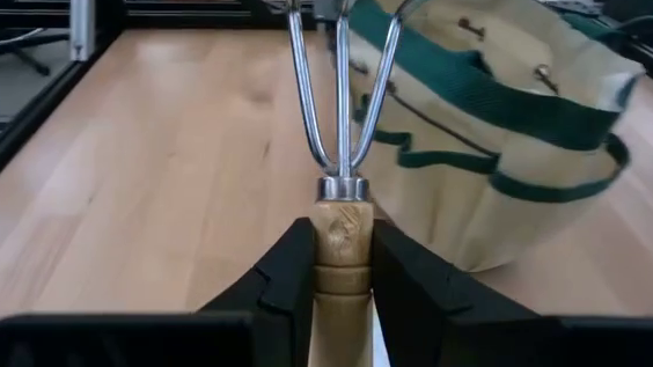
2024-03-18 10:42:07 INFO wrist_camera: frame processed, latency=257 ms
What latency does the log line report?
257 ms
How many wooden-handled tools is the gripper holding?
Just one
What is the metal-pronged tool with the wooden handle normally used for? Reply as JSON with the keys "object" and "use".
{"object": "hand cultivator", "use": "loosening soil and weeding in a garden"}
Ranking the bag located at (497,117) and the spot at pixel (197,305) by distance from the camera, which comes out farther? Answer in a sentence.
The spot at pixel (197,305) lies farther out.
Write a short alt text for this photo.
Gripper holding a garden tool near a cloth bag
